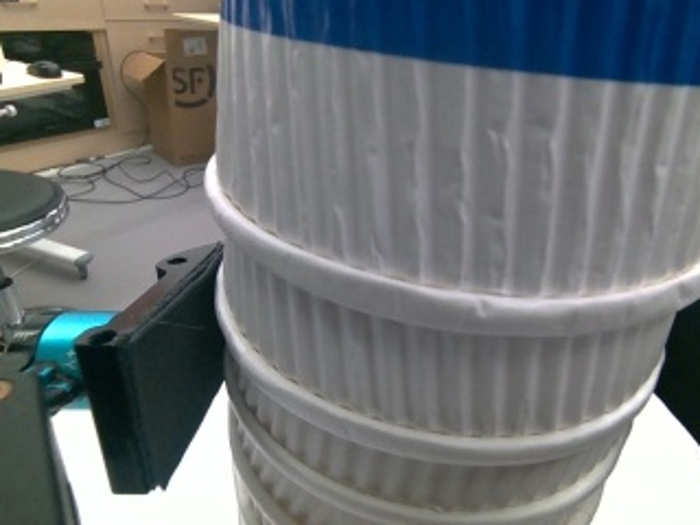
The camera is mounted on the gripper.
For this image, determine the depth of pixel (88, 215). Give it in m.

About 2.03 metres.

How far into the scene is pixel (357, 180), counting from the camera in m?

I'd estimate 0.04 metres.

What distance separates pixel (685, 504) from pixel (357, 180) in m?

Somewhere around 0.44 metres.

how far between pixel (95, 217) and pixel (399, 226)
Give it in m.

The distance is about 2.25 metres.

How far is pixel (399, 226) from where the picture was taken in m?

Estimated at 0.04 metres.

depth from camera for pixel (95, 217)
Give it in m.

That's 2.02 metres.

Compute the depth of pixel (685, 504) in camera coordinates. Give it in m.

It's about 0.35 metres away.

